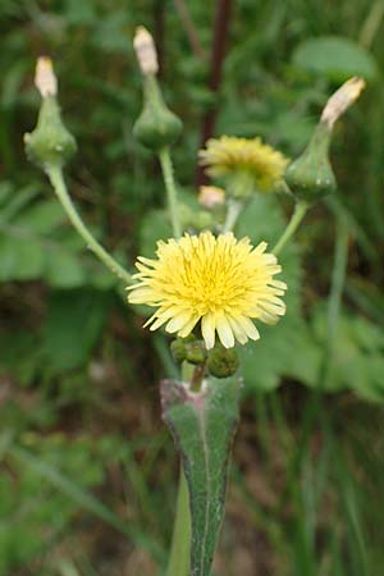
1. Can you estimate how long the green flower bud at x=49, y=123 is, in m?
0.017 m
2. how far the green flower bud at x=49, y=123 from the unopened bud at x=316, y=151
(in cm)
4.3 cm
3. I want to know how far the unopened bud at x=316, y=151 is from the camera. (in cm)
18.9 cm
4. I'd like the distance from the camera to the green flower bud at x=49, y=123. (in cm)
19.6 cm
